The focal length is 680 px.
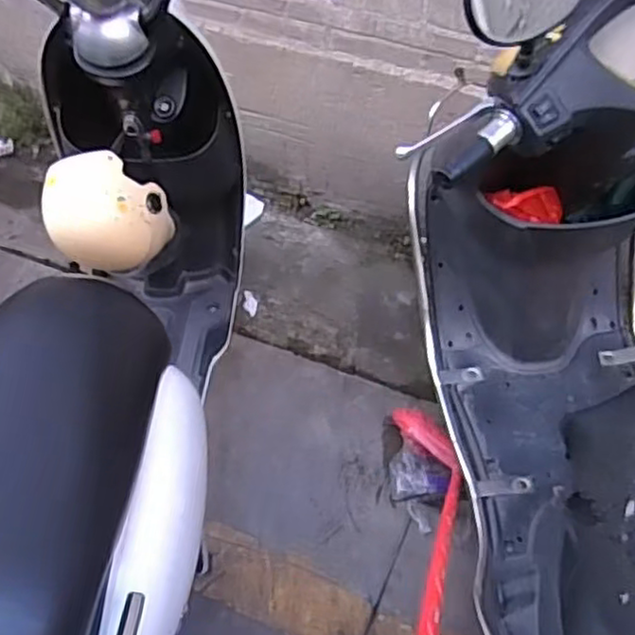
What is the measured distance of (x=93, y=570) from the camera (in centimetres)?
64.3

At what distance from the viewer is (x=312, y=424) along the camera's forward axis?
5.332 ft

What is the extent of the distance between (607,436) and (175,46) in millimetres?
911

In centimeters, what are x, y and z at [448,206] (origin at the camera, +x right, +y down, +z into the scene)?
(25.9, -21.9, 137.0)

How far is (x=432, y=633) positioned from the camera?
75.3 cm

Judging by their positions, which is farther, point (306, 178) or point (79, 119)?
point (306, 178)

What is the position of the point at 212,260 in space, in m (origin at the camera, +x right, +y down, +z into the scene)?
(-0.234, -0.126, 1.518)

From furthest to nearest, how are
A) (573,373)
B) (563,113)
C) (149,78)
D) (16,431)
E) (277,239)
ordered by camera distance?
(277,239) → (573,373) → (149,78) → (563,113) → (16,431)

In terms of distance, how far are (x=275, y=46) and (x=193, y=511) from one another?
4.589 feet

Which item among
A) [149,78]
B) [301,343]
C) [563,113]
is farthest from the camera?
[301,343]

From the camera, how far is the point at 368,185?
6.736 feet

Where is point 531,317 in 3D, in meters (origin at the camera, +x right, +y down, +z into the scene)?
(0.427, 0.001, 1.378)

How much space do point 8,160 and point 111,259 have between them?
1377mm

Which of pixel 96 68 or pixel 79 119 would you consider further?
pixel 79 119

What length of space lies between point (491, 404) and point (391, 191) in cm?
86.8

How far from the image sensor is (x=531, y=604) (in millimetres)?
1027

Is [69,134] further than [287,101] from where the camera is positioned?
No

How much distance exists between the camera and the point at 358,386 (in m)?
1.716

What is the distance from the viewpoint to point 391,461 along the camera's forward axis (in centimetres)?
155.0

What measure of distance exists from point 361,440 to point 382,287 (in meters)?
0.627

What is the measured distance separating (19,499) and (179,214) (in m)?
0.830

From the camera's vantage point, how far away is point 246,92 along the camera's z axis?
1996 millimetres

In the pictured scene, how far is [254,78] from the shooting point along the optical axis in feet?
6.429
